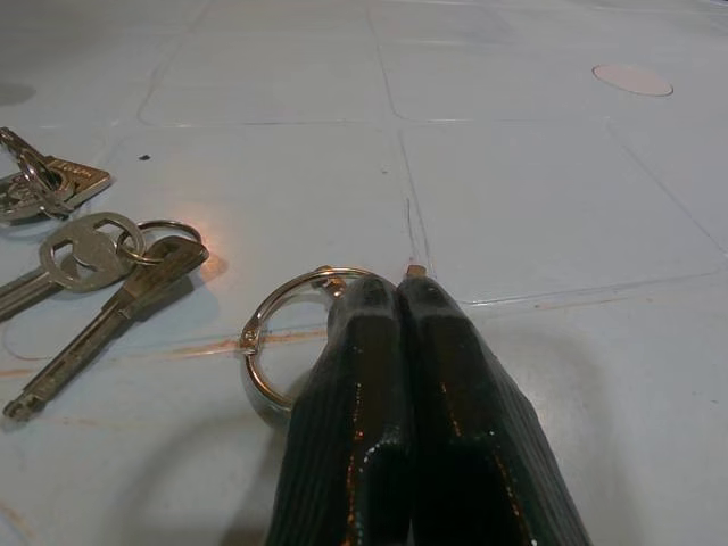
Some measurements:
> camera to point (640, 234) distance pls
15.7 centimeters
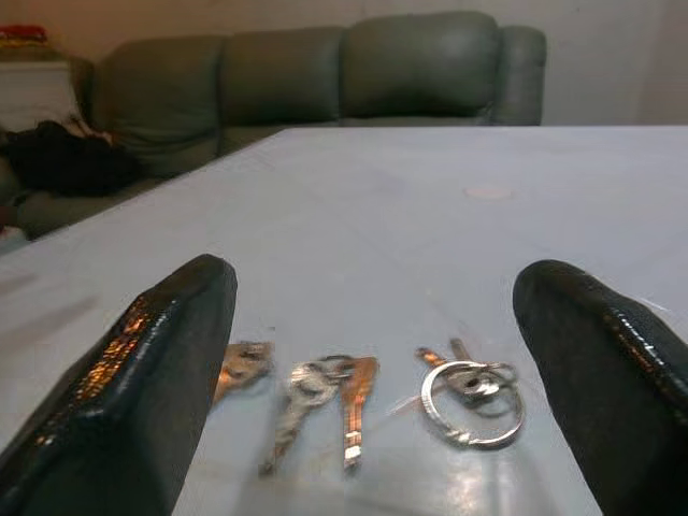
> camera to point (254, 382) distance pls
20.4 centimeters
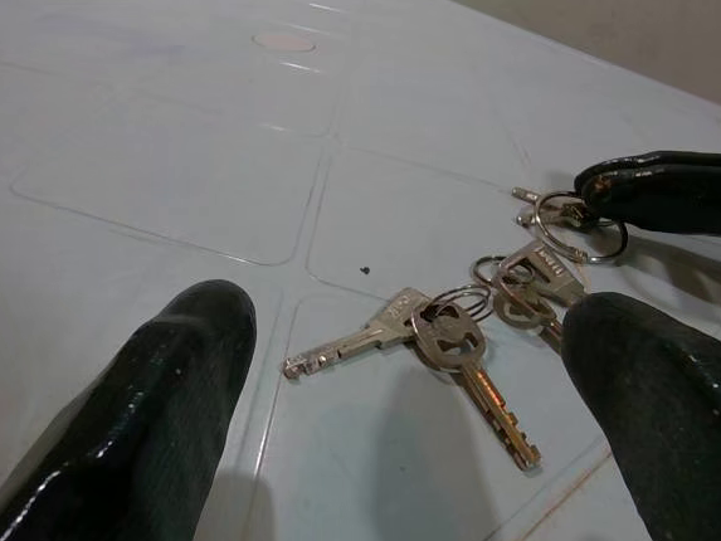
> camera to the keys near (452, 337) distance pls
14.8 centimeters
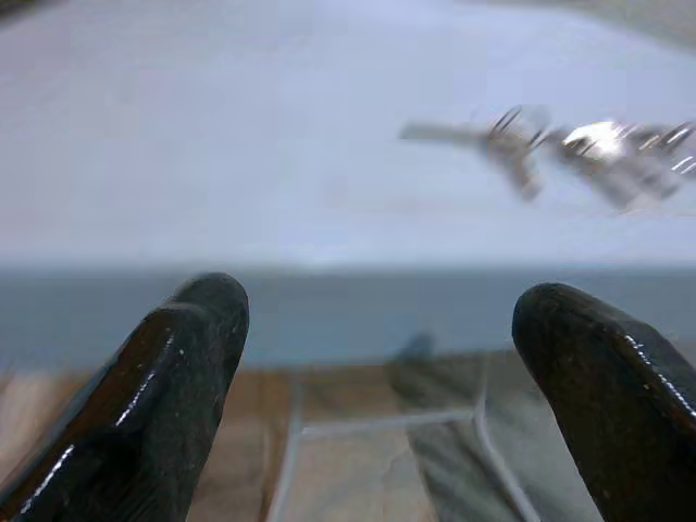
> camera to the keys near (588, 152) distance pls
21.3 centimeters
